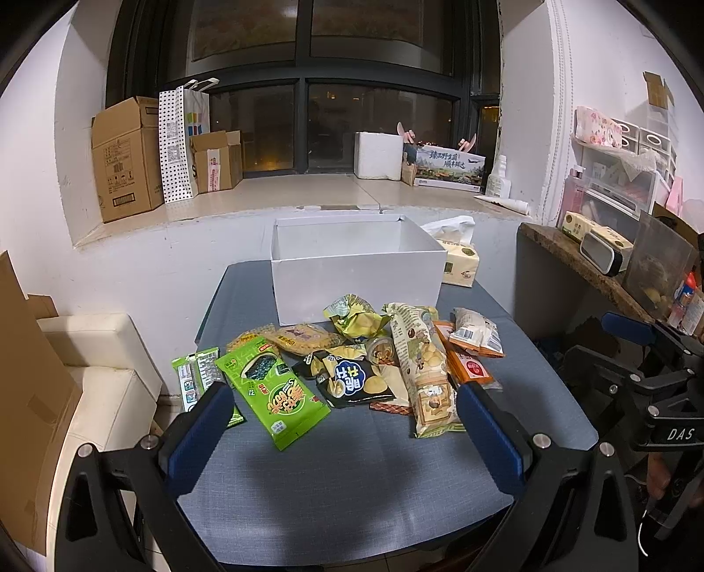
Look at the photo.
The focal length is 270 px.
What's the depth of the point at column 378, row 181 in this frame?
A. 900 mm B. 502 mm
A.
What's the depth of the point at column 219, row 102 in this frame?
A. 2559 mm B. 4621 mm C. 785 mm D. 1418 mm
C.
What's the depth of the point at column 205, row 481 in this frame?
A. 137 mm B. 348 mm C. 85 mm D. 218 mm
D.
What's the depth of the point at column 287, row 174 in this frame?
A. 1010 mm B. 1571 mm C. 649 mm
A.
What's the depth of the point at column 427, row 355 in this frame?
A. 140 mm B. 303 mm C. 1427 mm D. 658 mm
B.
